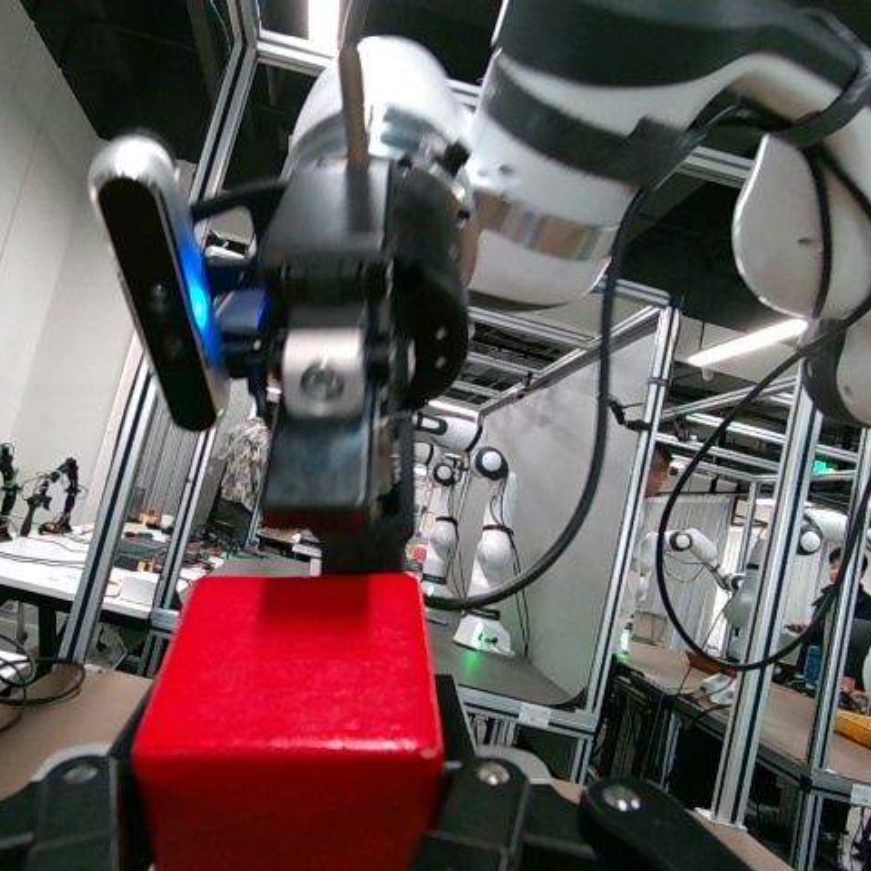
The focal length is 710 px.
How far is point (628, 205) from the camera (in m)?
0.321
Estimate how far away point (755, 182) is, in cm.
39.3
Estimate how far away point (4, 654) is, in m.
1.112
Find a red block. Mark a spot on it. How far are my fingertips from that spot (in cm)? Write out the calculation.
Where the fingertips would meet: pixel (304, 709), depth ≈ 16.4 cm
Red block: pixel (289, 752), depth ≈ 10.6 cm
Forward = object depth - fingertip depth = 10.6 - 16.4 = -5.8 cm
Right of the fingertips ≈ 0.1 cm
Down from the fingertips ≈ -1.5 cm
Distance = sqrt(forward^2 + right^2 + down^2) = sqrt((-5.8)^2 + 0.1^2 + (-1.5)^2) = 6.0 cm
